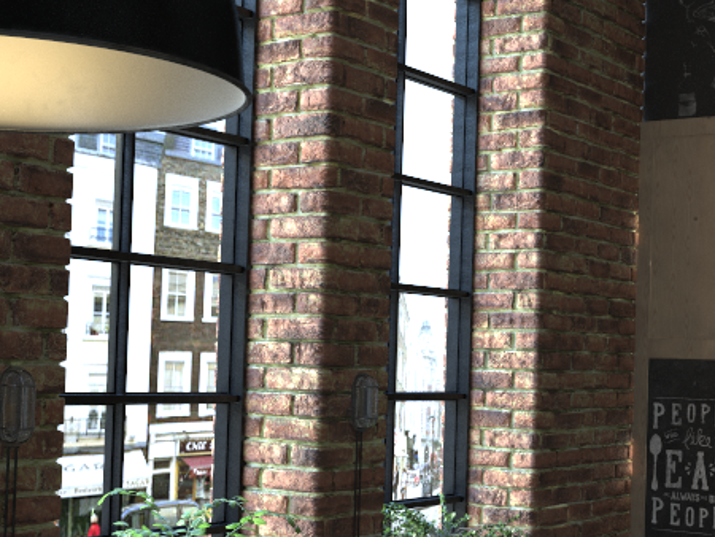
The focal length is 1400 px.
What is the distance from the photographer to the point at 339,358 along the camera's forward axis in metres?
3.63

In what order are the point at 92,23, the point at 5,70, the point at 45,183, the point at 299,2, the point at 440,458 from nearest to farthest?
the point at 92,23 < the point at 5,70 < the point at 45,183 < the point at 299,2 < the point at 440,458

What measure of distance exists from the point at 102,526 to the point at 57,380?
64cm

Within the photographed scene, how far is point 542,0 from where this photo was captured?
15.3 ft

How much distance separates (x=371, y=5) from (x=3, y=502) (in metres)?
1.75

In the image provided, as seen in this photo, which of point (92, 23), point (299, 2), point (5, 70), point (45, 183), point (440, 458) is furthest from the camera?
point (440, 458)

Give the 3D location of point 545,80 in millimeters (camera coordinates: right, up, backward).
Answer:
(613, 616, -4646)

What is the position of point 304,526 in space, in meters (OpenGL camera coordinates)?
(-0.14, -0.66, -3.56)

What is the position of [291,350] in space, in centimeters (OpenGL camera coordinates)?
(-17, -21, -363)

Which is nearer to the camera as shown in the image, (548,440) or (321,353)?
(321,353)

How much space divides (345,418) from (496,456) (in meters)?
1.10

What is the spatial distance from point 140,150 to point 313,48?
0.55 m

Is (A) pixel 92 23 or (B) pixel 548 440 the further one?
(B) pixel 548 440

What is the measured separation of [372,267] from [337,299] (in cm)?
19

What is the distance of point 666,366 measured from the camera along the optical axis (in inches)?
204

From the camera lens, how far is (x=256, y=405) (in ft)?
12.1

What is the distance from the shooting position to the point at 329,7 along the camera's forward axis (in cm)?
365

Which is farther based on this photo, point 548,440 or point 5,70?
point 548,440

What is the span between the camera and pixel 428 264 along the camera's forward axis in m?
4.57

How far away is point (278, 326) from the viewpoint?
3.65m

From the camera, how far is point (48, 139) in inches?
110

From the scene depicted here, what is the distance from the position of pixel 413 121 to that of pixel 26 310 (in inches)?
80.2

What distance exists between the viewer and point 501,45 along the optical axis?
4738mm
